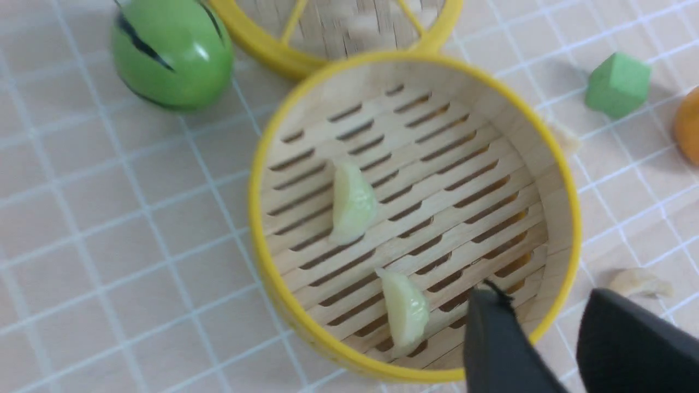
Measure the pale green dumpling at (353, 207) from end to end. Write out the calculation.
True span ≈ 5.0 cm
Edge pixels: (351, 241), (357, 166)
Span in pixels = √((357 - 351)² + (241 - 166)²) = 75 px
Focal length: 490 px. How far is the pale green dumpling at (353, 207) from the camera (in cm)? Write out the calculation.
Depth = focal length · true span / span in pixels = 490 · 5.0 / 75 = 32.7 cm
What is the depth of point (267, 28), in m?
0.361
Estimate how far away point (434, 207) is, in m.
0.347
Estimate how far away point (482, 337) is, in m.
0.091
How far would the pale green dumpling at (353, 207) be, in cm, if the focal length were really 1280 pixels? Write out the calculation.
Depth = focal length · true span / span in pixels = 1280 · 5.0 / 75 = 85.3 cm
